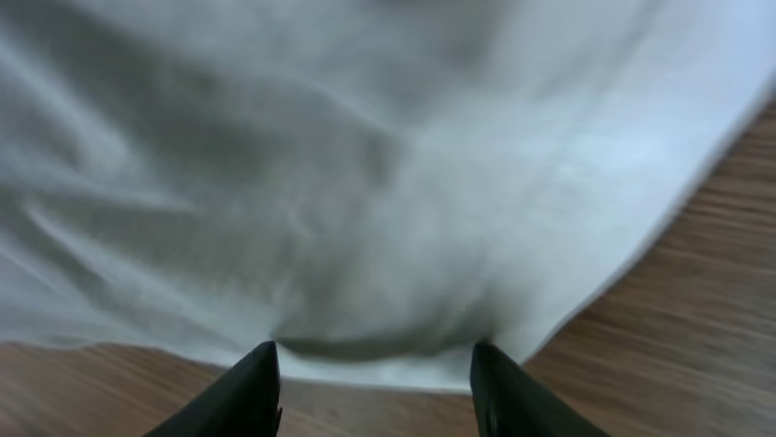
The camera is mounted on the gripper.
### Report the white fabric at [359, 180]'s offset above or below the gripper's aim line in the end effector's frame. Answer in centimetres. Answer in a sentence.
The TCP, moving up or down in the end effector's frame to center on the white fabric at [359, 180], needs to go 3.5cm up.

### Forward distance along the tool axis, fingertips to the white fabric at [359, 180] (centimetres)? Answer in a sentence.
In the pointing direction, the distance still to close between the jaws and the white fabric at [359, 180] is 3.2cm.

